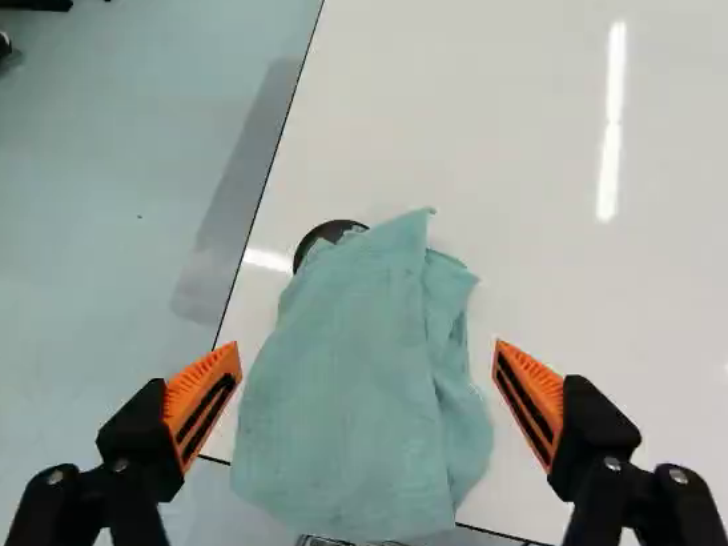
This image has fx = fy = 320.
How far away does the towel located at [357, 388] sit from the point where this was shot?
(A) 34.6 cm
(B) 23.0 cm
B
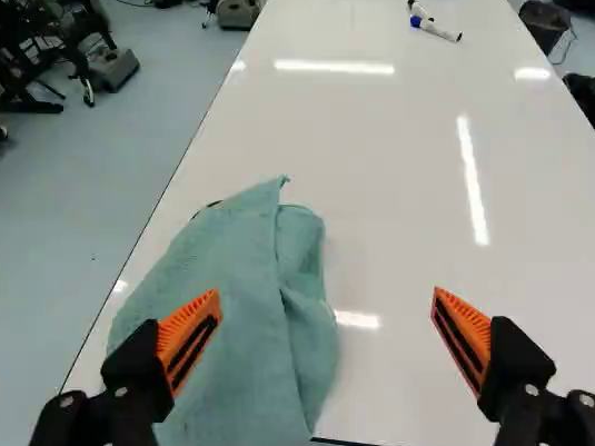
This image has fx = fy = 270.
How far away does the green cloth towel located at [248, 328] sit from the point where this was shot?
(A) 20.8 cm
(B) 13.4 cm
A
